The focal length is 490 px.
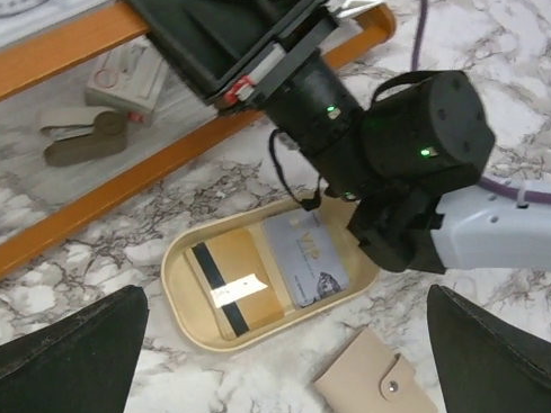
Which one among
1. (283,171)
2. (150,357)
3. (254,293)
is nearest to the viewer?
(150,357)

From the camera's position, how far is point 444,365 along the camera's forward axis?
126mm

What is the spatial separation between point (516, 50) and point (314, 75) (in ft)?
1.545

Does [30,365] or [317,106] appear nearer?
[30,365]

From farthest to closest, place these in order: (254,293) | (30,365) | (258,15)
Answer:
(254,293)
(258,15)
(30,365)

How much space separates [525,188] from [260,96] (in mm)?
185

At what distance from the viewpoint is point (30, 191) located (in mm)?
411

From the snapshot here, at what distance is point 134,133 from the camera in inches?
17.64

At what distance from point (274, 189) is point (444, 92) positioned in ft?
0.725

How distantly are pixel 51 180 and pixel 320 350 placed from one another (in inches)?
10.72

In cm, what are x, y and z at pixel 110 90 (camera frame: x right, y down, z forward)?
(-13.5, -9.5, 41.8)

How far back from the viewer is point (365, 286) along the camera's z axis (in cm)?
43.5

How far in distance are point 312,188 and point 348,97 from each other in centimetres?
16.0

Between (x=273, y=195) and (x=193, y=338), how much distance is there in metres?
0.155

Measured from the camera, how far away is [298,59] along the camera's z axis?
31.3cm

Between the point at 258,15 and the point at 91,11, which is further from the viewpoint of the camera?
the point at 258,15

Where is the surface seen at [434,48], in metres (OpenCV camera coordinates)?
(0.201, -0.198, 0.612)

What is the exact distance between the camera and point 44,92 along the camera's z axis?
0.444 metres

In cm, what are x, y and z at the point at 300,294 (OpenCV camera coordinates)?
(2.3, 8.0, 43.8)

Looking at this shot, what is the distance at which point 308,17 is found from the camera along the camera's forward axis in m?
0.321

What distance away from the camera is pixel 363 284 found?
0.439m

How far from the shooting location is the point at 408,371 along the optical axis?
0.428 meters

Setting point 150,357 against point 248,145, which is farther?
point 248,145
